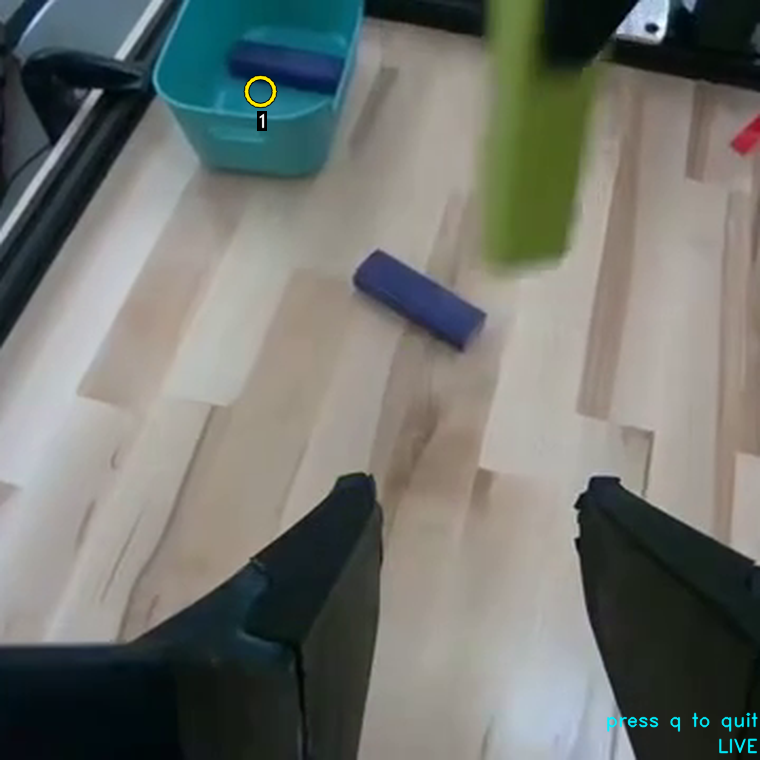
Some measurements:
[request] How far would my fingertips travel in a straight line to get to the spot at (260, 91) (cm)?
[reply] 43.6 centimeters
